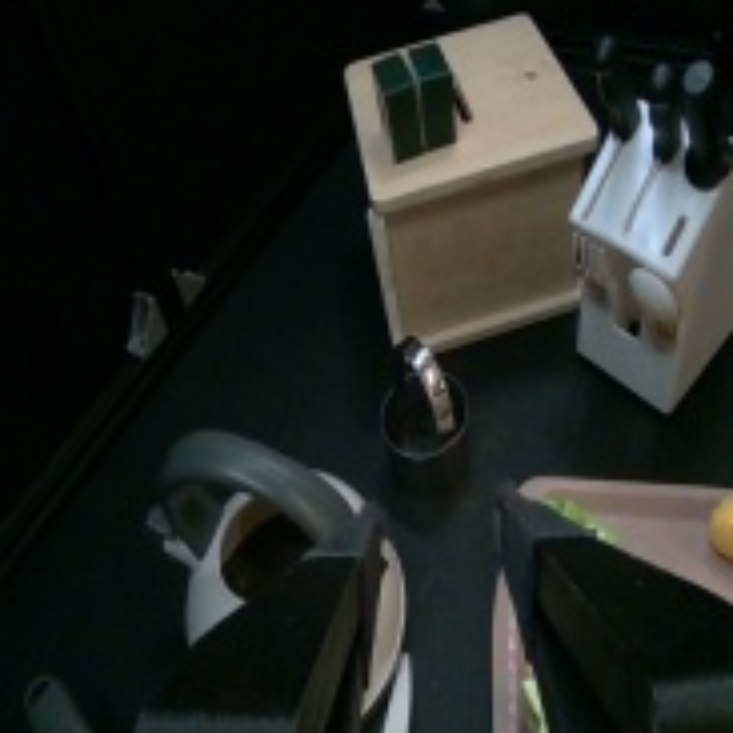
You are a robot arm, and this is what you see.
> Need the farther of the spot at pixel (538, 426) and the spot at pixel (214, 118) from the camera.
The spot at pixel (214, 118)
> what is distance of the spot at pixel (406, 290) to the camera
44.0 cm
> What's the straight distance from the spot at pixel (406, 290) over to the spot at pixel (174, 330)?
20.4 cm
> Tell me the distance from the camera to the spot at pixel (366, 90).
47.7 cm
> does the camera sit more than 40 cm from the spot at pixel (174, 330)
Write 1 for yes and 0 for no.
1
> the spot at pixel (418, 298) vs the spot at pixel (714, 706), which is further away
The spot at pixel (418, 298)
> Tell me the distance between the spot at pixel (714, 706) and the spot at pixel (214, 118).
54.1 cm
